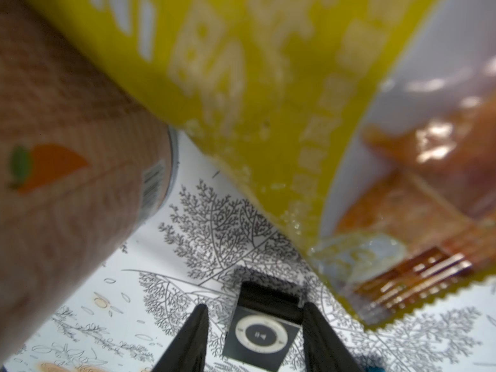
The estimated depth of the brown can near column 25, row 199 from the camera is 0.033 metres.
The horizontal and vertical correction to target the brown can near column 25, row 199 is 0.035 metres to the left and 0.072 metres up.
